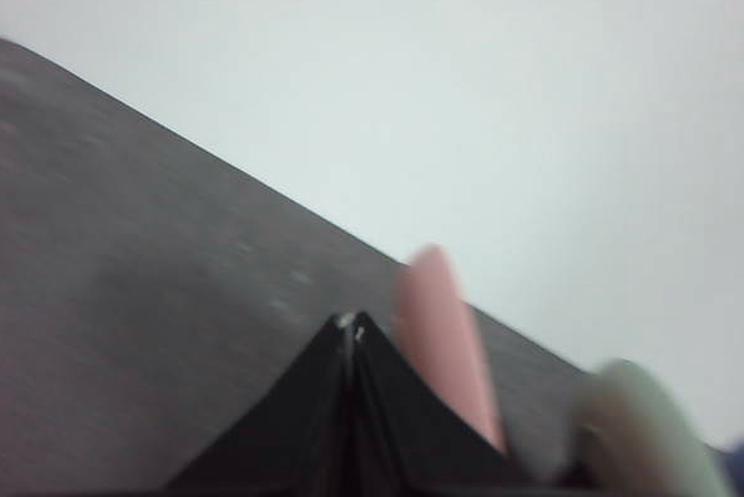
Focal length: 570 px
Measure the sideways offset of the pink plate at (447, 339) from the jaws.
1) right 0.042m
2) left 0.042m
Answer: 1)
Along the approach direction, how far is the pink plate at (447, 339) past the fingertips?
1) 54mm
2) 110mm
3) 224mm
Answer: 2)
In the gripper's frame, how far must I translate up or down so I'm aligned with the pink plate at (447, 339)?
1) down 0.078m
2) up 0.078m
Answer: 1)
